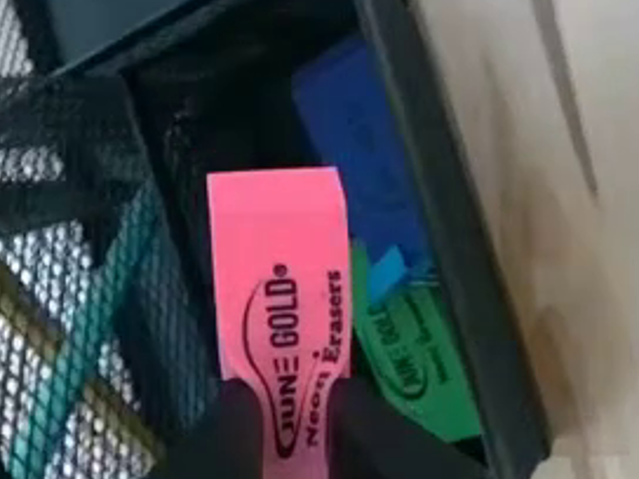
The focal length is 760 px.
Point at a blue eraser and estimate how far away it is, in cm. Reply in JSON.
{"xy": [339, 85], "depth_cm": 16.3}
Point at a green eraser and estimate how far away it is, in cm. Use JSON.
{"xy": [400, 325], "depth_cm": 16.8}
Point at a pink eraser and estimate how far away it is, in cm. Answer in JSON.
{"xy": [280, 261], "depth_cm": 10.9}
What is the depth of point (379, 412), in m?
0.093
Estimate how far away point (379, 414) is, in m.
0.092
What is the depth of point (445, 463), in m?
0.078
